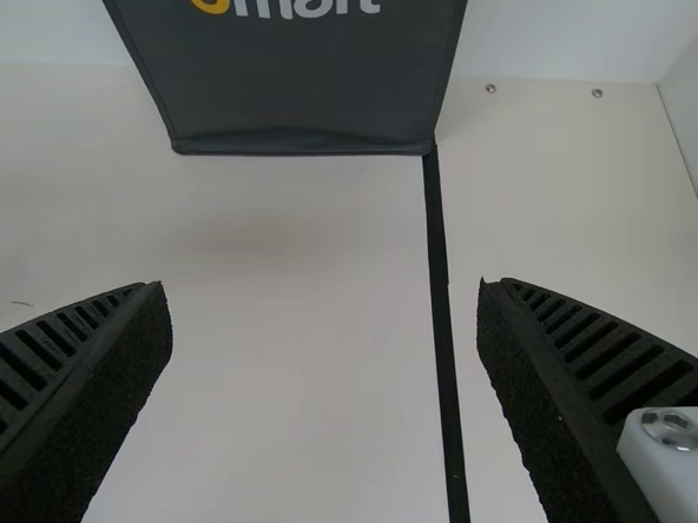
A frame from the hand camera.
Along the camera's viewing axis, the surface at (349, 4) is 35.8 cm out.
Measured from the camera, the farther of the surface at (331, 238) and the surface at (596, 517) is the surface at (331, 238).
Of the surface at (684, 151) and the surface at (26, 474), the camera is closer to the surface at (26, 474).
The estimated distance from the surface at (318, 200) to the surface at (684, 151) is 44.6 cm.
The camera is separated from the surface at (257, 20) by 36.8 cm.
